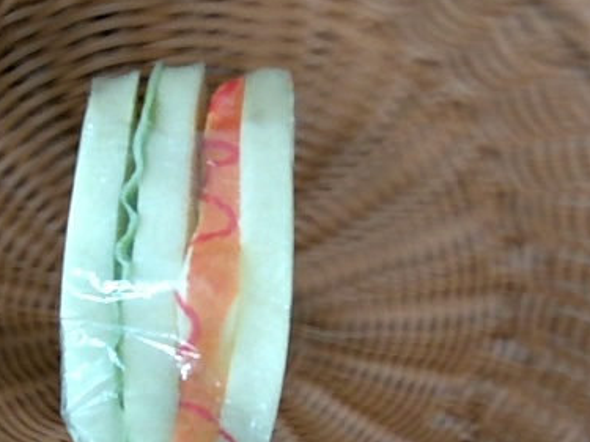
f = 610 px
Judging from the image, how far is the spot at column 479, row 30 from the spot at column 143, row 140 (meters)? 0.091 m
Let me check the distance from the sandwich at column 180, row 349 to the spot at column 346, row 92. Use meters. 0.102 m
